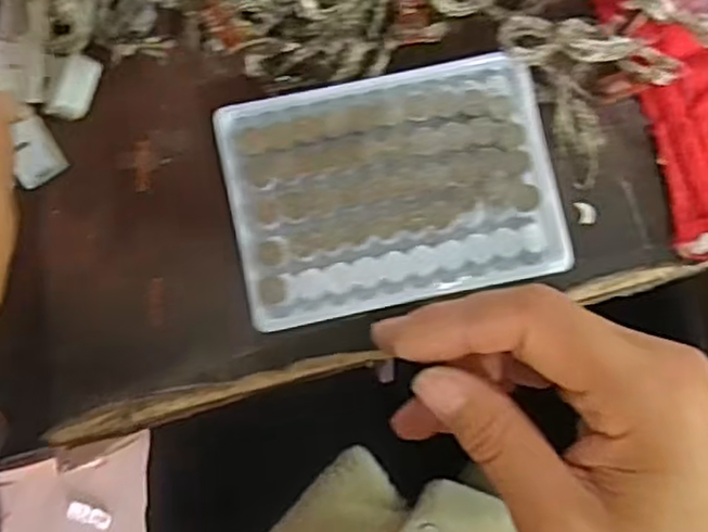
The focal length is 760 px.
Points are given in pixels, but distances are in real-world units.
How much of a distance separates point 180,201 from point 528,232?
0.15 metres

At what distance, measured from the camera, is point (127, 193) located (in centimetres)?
32.8

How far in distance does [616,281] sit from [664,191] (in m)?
0.04

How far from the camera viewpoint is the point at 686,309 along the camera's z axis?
496 mm

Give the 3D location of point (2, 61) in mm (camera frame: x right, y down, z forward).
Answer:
(-147, -85, 318)

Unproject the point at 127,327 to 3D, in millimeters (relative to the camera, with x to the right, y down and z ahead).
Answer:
(-96, 26, 322)

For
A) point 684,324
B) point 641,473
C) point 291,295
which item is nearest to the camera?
point 641,473

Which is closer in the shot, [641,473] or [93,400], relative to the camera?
[641,473]

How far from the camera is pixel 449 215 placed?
0.31 m

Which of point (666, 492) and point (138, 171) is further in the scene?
point (138, 171)

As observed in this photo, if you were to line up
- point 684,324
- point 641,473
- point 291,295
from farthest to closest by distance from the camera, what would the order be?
point 684,324
point 291,295
point 641,473

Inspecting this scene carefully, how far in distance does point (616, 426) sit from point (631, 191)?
150 millimetres

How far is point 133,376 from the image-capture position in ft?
1.05

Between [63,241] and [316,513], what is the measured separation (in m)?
0.19

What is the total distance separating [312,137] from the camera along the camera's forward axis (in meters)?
0.31

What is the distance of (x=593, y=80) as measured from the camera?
33.1 cm

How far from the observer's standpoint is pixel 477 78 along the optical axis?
321 millimetres

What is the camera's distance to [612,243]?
328 mm

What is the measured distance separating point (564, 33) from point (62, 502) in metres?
0.91

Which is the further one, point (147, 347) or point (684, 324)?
point (684, 324)

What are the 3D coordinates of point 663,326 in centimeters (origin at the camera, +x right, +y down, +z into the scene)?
(20.3, 4.0, 50.0)

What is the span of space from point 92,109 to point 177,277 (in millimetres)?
81

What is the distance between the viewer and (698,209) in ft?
1.05
